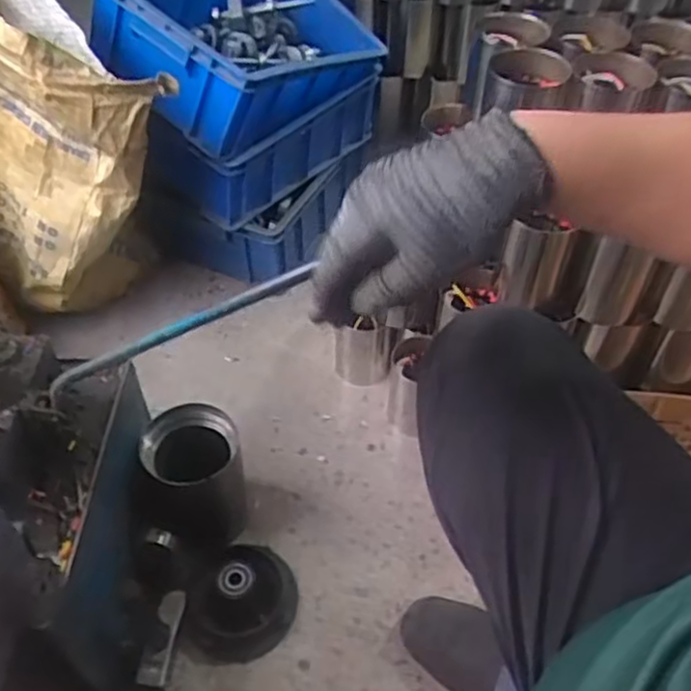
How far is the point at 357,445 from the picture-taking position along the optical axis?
110.1cm

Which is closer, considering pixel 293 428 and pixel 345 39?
pixel 293 428

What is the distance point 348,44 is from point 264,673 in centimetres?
110.1

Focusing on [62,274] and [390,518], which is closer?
[390,518]

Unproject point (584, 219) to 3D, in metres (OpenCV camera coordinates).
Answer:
(0.145, -0.077, 0.437)

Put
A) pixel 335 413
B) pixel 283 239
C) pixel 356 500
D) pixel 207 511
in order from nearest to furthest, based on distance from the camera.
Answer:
pixel 207 511
pixel 356 500
pixel 335 413
pixel 283 239

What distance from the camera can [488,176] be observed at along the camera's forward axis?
392mm

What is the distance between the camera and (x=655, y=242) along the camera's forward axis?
44.6cm

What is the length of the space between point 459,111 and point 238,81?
31.2cm

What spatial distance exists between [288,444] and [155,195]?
50.7 centimetres

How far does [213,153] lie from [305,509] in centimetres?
54.6

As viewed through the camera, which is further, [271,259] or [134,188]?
[271,259]

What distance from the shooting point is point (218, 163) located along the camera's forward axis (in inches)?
43.14

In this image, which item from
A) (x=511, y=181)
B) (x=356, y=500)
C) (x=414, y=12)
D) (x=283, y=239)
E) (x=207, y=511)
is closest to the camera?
(x=511, y=181)

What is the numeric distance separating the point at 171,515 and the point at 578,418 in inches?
22.24

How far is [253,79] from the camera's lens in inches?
39.39

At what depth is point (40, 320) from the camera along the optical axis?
4.036 feet

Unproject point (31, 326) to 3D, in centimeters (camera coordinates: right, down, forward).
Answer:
(-53.7, -3.2, 122.9)

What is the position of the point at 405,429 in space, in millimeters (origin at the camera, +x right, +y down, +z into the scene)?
(93, 131, 1112)

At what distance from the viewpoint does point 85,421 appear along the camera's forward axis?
31.67 inches

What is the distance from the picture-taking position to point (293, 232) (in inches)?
51.33

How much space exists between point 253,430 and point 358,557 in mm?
264

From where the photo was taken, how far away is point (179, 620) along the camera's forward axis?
2.896 ft
